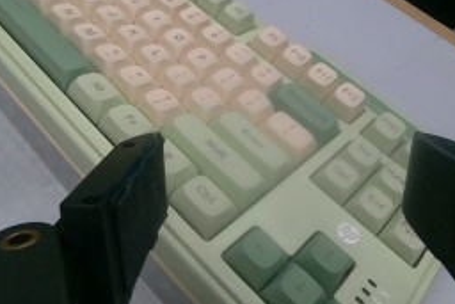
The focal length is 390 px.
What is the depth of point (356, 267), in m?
0.153
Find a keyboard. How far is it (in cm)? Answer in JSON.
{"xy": [123, 45], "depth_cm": 19.7}
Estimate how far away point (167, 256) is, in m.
0.145
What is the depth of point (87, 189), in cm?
7.1
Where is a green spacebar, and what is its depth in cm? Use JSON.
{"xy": [61, 61], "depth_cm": 17.4}
